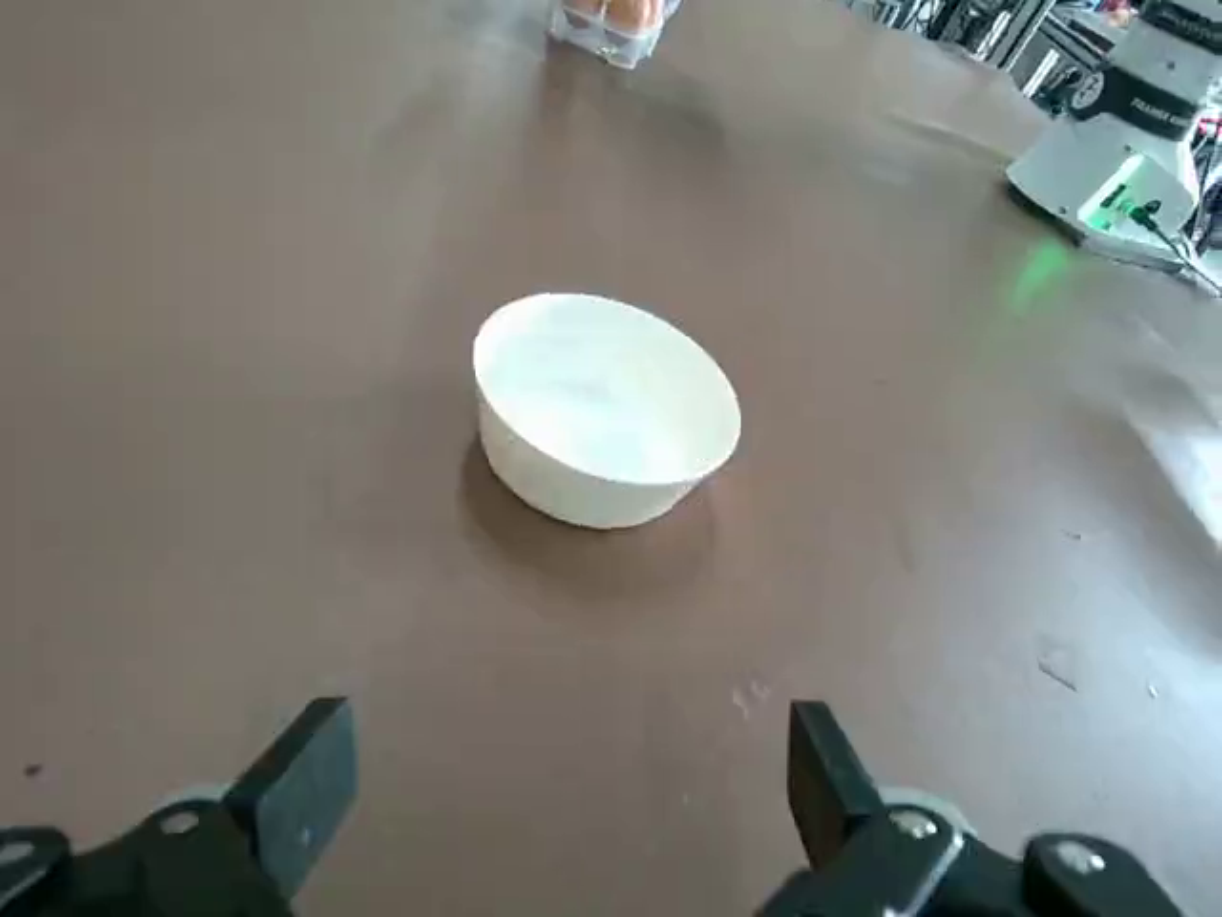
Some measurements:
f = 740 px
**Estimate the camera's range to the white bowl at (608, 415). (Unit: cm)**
35.8 centimetres

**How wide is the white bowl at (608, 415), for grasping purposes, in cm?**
11.4 centimetres

